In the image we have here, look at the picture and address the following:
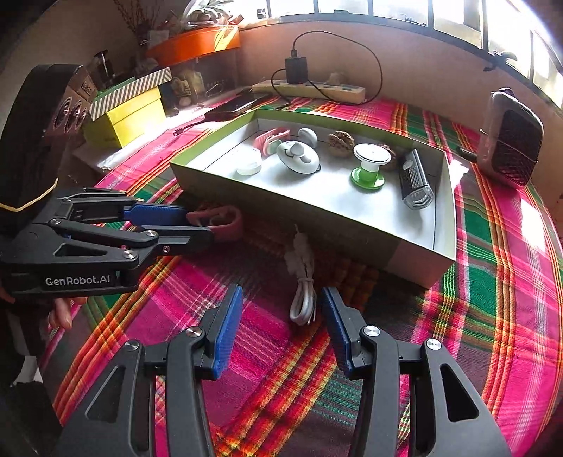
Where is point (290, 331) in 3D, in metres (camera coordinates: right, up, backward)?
(0.006, -0.055, -0.116)

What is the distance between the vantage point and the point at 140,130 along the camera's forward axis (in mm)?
385

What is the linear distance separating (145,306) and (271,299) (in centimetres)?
9.5

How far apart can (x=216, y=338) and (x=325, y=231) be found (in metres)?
0.092

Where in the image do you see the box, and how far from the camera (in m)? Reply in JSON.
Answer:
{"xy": [415, 260], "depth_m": 0.109}

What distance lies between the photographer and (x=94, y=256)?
6.6 centimetres

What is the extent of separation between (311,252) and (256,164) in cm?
11.2

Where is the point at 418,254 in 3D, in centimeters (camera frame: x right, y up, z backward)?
(7.9, -1.1, -10.5)

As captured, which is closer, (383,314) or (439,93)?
(383,314)

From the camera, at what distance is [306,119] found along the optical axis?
0.232 meters

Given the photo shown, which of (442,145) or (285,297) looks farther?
(442,145)

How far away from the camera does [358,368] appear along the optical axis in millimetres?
63

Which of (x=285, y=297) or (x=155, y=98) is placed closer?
(x=285, y=297)

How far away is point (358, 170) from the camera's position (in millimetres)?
195

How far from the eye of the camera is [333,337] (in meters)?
0.090

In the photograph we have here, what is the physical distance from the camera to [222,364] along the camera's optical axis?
0.233 ft

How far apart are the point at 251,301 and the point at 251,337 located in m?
0.023

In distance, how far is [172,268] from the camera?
0.496 ft
